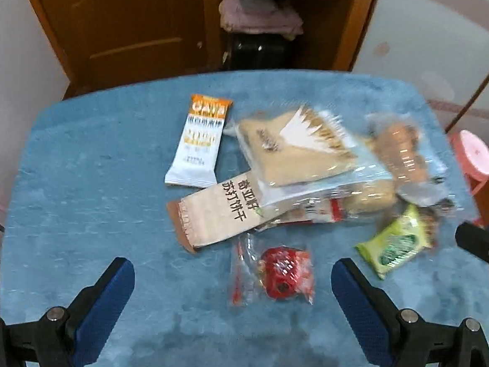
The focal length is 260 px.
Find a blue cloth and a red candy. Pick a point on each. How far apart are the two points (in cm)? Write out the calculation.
Blue cloth: pixel (73, 199), depth ~ 26.2 cm
Red candy: pixel (283, 275), depth ~ 20.3 cm
Offset across the image ~ 23.7 cm
Depth offset = 26.2 - 20.3 = 5.9 cm
Straight-line distance = sqrt(offset across the image**2 + depth offset**2) = sqrt(23.7**2 + 5.9**2) = 24.4 cm
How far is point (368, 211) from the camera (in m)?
0.237
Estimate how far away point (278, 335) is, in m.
0.203
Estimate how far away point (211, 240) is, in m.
0.228
